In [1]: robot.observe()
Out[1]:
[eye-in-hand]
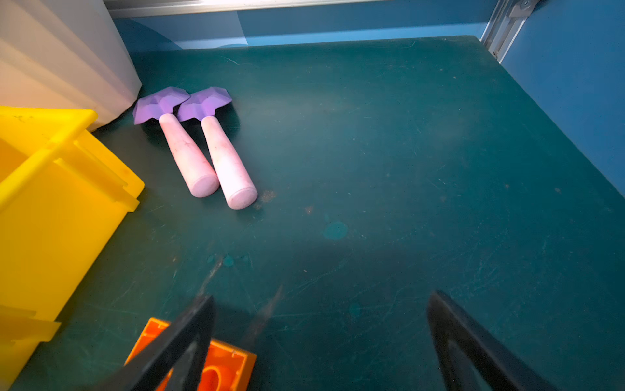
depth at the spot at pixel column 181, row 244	17.7cm.
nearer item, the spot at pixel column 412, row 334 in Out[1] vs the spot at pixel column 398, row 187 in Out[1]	The spot at pixel column 412, row 334 in Out[1].
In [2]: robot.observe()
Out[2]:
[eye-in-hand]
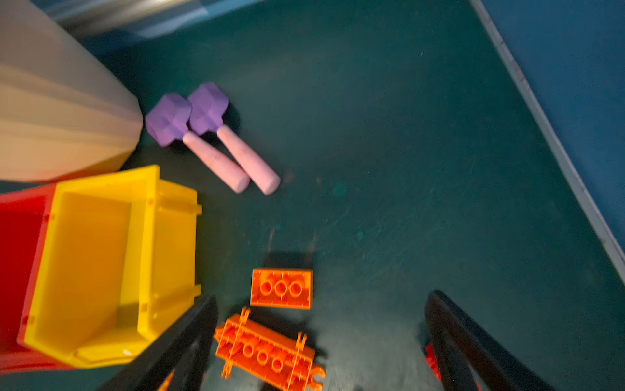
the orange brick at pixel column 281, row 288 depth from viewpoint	23.7cm.
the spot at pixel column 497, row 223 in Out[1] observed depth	17.5cm.
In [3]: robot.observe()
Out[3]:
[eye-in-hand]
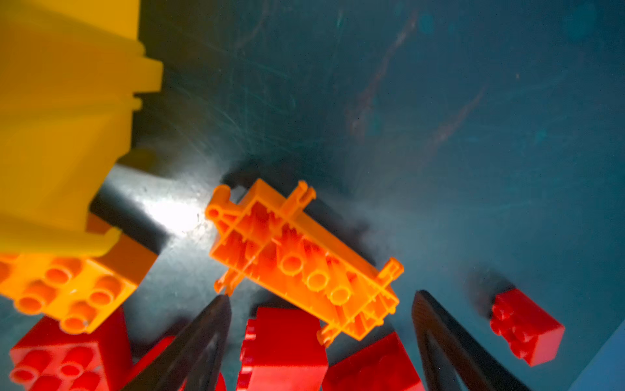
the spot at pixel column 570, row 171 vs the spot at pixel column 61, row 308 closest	The spot at pixel column 61, row 308.
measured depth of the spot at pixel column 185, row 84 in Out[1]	31.6cm.
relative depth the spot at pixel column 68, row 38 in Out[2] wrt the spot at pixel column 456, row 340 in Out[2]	16.3cm.
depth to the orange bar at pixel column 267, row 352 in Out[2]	21.8cm.
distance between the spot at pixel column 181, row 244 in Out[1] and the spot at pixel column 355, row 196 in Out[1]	15.0cm.
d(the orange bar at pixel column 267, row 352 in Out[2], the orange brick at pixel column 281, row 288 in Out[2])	5.5cm.
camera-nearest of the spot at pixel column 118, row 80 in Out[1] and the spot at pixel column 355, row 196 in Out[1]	The spot at pixel column 355, row 196 in Out[1].
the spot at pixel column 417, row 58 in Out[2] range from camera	29.5cm.
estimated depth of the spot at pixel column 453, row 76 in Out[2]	28.2cm.
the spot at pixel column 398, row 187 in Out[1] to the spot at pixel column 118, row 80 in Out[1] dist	33.7cm.
